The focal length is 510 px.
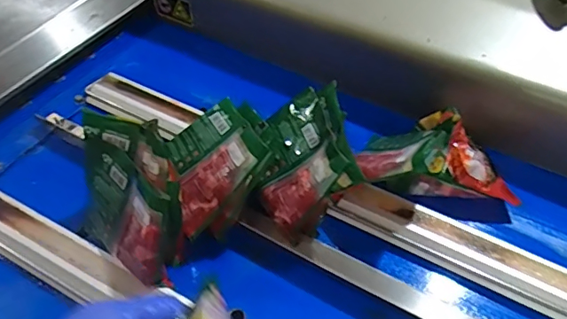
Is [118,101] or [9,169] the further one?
[118,101]

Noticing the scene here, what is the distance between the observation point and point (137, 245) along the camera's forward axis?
0.488 meters

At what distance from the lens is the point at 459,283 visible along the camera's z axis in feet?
1.780

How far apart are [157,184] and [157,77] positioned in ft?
1.110

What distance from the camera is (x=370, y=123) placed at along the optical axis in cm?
67.1

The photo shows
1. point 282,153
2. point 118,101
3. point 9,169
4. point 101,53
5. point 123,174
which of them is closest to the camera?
point 123,174

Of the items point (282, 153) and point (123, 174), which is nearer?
point (123, 174)

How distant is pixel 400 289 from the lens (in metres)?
0.539

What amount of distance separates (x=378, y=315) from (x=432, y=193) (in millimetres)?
154

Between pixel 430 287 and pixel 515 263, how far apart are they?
0.092m

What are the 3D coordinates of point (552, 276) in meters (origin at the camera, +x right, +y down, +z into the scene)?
(0.277, 0.120, 0.524)

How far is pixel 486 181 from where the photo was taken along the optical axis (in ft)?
1.958

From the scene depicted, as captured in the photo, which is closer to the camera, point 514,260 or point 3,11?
point 514,260

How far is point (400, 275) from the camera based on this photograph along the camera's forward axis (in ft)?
1.800

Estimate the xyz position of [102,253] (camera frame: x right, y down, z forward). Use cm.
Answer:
(-18.9, 9.9, 53.2)

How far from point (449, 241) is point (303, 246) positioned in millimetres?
158

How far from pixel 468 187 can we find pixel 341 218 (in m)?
0.154

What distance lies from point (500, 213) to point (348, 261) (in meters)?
0.188

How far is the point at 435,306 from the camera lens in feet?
1.729

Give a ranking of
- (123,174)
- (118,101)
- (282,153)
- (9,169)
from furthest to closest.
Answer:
(118,101)
(9,169)
(282,153)
(123,174)

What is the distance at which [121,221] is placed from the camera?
1.647ft

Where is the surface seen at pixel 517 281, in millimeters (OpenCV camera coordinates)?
(244, 127, 531)

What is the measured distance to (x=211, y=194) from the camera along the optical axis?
0.526 meters
